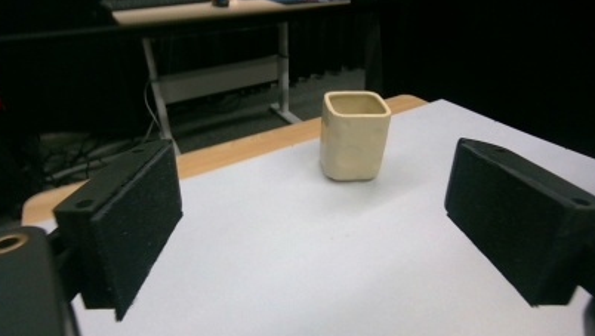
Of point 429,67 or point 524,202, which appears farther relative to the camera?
point 429,67

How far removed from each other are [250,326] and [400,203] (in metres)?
0.25

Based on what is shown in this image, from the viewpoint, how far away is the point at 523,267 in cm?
8.0

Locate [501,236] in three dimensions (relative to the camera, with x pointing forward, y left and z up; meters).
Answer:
(0.086, -0.054, -0.018)

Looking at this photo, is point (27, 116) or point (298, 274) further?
point (27, 116)

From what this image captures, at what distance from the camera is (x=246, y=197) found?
0.44 m

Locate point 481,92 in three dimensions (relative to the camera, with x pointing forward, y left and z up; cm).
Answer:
(117.6, -67.0, 27.5)

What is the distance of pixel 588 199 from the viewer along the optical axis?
0.07m

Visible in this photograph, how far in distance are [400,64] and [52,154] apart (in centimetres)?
189.3

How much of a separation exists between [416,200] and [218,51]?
1952 millimetres

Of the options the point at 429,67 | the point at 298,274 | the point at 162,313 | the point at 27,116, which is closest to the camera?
the point at 162,313

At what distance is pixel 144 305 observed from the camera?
1.001ft

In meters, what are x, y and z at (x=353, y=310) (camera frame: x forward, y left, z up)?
(0.305, -0.053, -0.135)

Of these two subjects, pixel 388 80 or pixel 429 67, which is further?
pixel 388 80

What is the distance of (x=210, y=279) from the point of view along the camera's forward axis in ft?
1.09

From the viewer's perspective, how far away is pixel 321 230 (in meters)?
0.39

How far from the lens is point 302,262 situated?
352 millimetres

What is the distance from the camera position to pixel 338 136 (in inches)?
16.64

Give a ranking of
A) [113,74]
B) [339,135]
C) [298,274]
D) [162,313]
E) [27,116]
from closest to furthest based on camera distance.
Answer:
[162,313] → [298,274] → [339,135] → [113,74] → [27,116]

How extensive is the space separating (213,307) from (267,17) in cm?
113.2

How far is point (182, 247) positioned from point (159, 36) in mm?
892

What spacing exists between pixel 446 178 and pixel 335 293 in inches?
10.59

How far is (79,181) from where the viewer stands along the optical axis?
1544 mm
